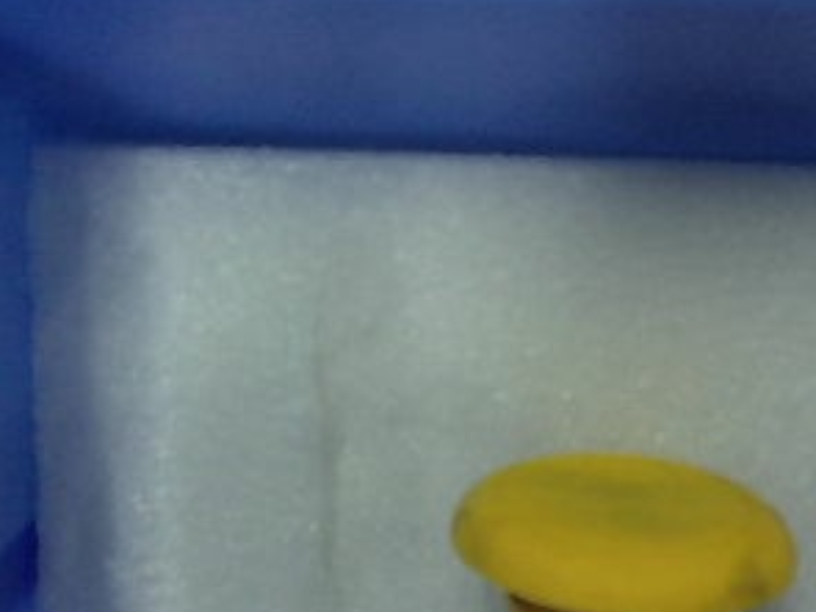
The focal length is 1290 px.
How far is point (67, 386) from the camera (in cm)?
17.8
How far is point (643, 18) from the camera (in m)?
0.129
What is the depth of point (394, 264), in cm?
17.5
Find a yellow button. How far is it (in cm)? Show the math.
Pixel: (626, 538)
Opposite edges: (455, 538), (792, 538)
Size in pixels = 792 - 455 = 337 px
Physical size ≈ 4.1 cm
Distance = focal length * physical size / size in pixels = 1290 * 4.1 / 337 = 15.7 cm
